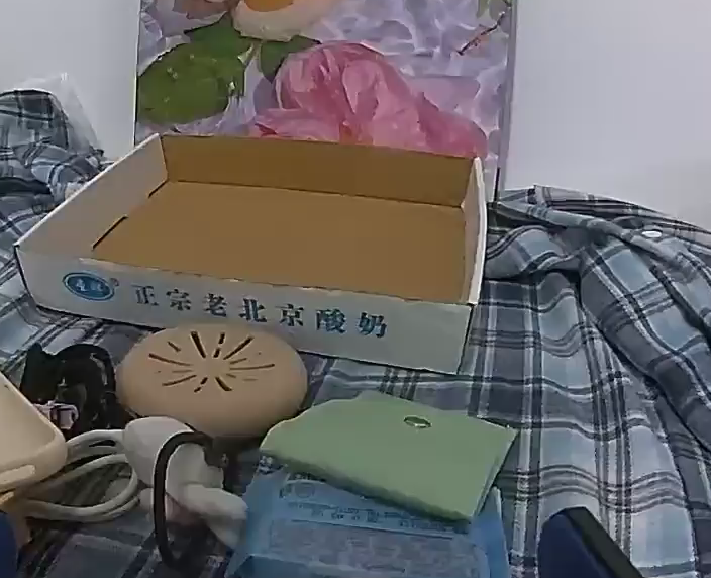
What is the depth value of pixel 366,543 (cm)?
Approximately 16.9 cm.

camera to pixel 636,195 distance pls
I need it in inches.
Approximately 18.9 in.

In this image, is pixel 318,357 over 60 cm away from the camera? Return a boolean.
False

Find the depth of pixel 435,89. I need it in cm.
Approximately 41.7 cm.

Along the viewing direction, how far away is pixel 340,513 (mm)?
Approximately 175 mm.

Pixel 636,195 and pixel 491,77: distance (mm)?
Approximately 173 mm.

